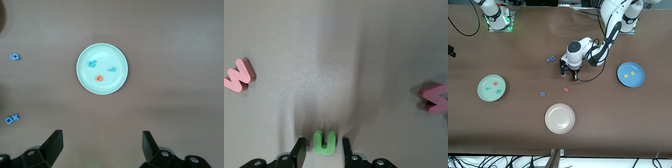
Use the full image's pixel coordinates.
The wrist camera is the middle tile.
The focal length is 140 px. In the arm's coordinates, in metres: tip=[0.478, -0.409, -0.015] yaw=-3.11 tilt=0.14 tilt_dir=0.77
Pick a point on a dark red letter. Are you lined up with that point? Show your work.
Dark red letter: at (435, 98)
Spot straight below the gripper: (323, 145)
Error right in the image ≈ 0.108 m
Error up in the image ≈ 0.059 m
Image right, in the arm's axes = (cos(yaw), sin(yaw)) = (cos(-3.11), sin(-3.11)) = (-1.000, -0.032)
Image up, in the arm's axes = (-sin(yaw), cos(yaw)) = (0.032, -1.000)
Move = error right × image right + error up × image up = 0.108 × (-1.000, -0.032) + 0.059 × (0.032, -1.000) = (-0.106, -0.062) m
New position = tip + move = (0.478, -0.409) + (-0.106, -0.062) = (0.372, -0.471) m
Length of the move = √((-0.106)² + (-0.062)²) = 0.123 m
Lined up (within 0.02 m)? 0.123 ≥ 0.02, so no
